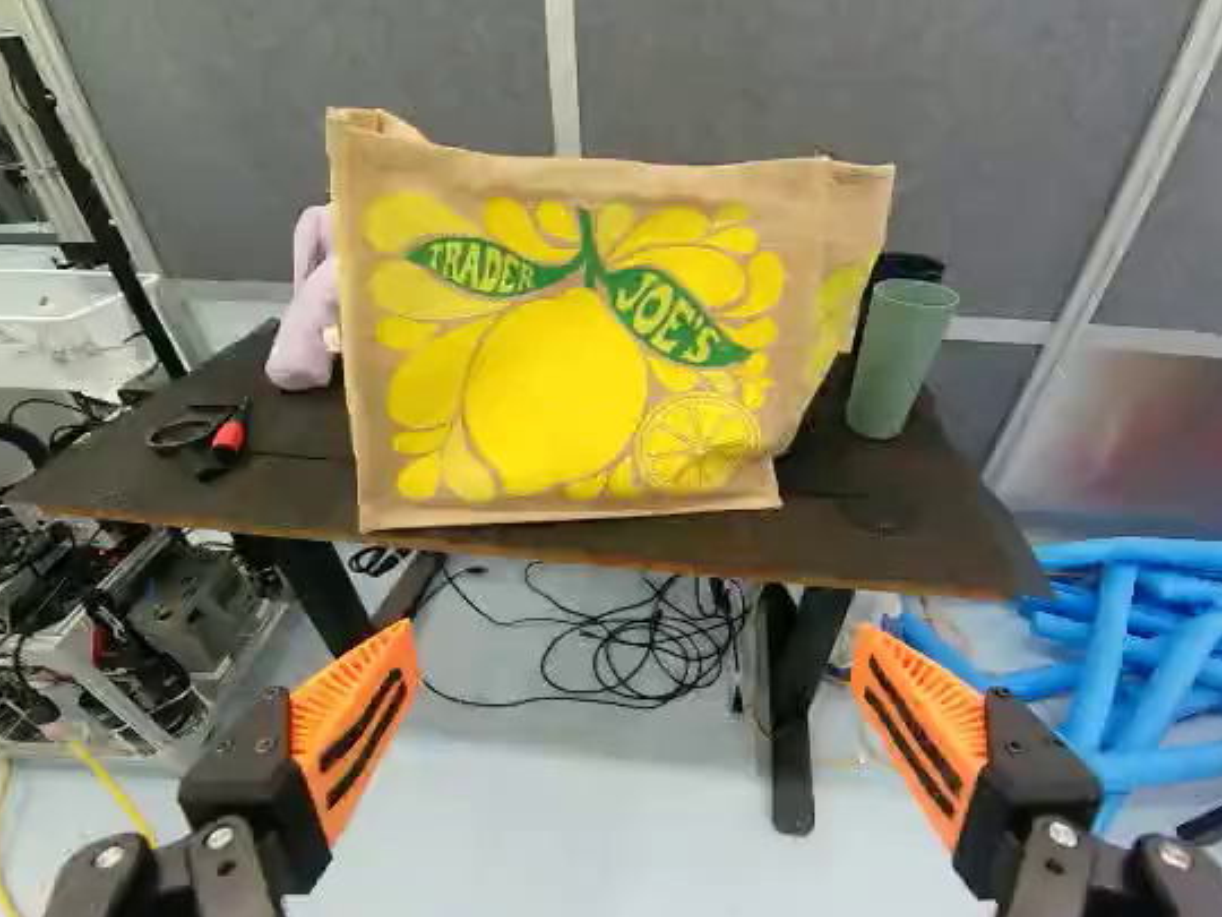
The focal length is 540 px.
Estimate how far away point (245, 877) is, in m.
0.097
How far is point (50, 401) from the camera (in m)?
0.903
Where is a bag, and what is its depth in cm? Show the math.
Pixel: (573, 404)
Edges: (340, 317), (828, 368)
Size in pixels = sqrt((828 - 340)^2 + (368 - 317)^2) = 491 px
Physical size ≈ 42.7 cm
Distance from the camera = focal length * physical size / size in pixels = 540 * 42.7 / 491 = 47.0 cm
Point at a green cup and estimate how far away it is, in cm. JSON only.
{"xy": [901, 356], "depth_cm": 63.0}
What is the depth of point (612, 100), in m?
0.801
